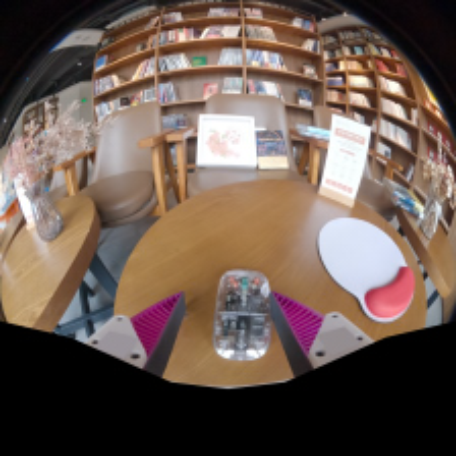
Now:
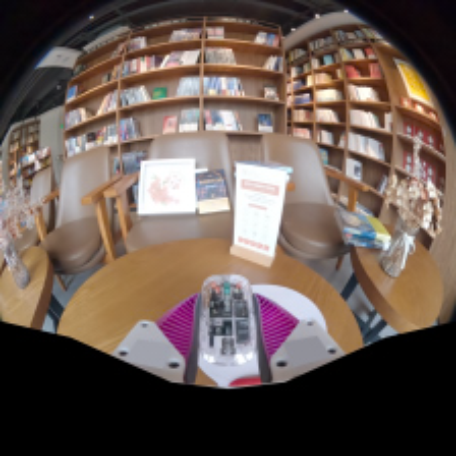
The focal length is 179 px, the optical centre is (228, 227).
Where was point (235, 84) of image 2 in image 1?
[277, 59]
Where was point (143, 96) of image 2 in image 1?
[183, 63]
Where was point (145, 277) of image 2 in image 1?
[246, 206]
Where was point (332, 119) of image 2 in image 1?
[365, 103]
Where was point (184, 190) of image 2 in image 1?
[244, 145]
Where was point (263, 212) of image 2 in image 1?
[351, 157]
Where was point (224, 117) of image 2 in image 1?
[267, 87]
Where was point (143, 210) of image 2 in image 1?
[202, 161]
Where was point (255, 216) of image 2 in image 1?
[344, 160]
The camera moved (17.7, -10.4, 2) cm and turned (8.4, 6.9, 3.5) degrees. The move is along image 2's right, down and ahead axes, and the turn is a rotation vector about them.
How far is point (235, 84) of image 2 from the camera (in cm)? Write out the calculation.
Same point in image 1: (277, 59)
Lens distortion: too large to triangulate
Depth: about 135.0 cm
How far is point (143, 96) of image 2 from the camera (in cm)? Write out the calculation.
Same point in image 1: (183, 63)
Lens distortion: too large to triangulate
Depth: about 126.6 cm
